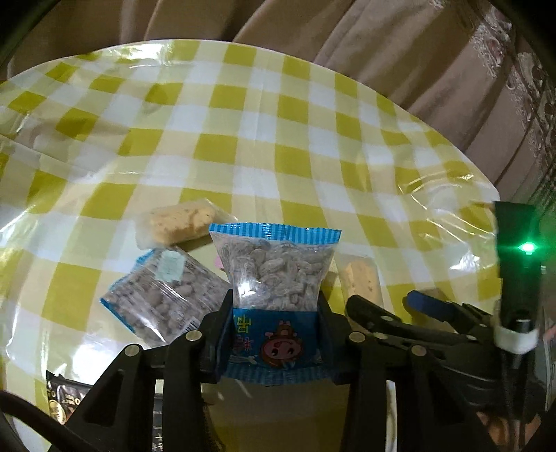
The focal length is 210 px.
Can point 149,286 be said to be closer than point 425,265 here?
Yes

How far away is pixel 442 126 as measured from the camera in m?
0.399

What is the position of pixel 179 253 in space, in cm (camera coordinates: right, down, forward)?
(-7.3, 1.0, 15.3)

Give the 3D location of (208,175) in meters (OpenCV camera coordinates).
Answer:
(-0.078, -0.076, 0.239)

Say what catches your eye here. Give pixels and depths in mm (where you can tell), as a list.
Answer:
- dark snack packet (66, 400)
- yellow checked tablecloth (243, 115): 291 mm
- wrapped biscuit (177, 223): 162 mm
- green light (528, 247)

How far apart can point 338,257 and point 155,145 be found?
272mm

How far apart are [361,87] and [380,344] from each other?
1.627ft

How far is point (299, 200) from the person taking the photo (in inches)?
10.22

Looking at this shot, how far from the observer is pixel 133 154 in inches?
8.75

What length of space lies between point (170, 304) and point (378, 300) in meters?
0.174

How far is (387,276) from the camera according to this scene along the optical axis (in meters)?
0.222

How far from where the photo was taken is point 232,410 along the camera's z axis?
10.5cm

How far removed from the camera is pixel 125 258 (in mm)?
148

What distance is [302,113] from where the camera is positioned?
0.320 m

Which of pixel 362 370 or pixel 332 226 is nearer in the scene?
pixel 362 370

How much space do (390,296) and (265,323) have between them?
6.83 inches

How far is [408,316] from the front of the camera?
0.635 feet

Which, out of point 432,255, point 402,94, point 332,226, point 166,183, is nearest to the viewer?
point 166,183
